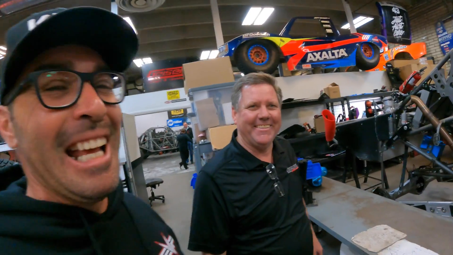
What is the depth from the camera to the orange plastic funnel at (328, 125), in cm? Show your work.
Edge pixels: (326, 109), (332, 141)
Real size across the line of sight ≈ 32.8 cm
Apparent size = sqrt((332 - 326)^2 + (141 - 109)^2) = 33 px
Focal length ≈ 220 px
Depth = focal length * real size / apparent size = 220 * 32.8 / 33 = 218.7 cm
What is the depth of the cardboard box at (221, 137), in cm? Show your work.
Edge pixels: (208, 128), (235, 128)
Real size across the line of sight ≈ 32.5 cm
Apparent size = 235 - 208 = 27 px
Depth = focal length * real size / apparent size = 220 * 32.5 / 27 = 264.8 cm
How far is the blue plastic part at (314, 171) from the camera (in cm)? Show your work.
Edge pixels: (310, 160), (310, 179)
Real size across the line of sight ≈ 20.4 cm
Apparent size = 179 - 160 = 19 px
Depth = focal length * real size / apparent size = 220 * 20.4 / 19 = 236.2 cm
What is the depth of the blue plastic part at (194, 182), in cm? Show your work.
Edge pixels: (196, 172), (192, 188)
Real size across the line of sight ≈ 26.3 cm
Apparent size = sqrt((196 - 192)^2 + (188 - 172)^2) = 16 px
Depth = focal length * real size / apparent size = 220 * 26.3 / 16 = 361.6 cm
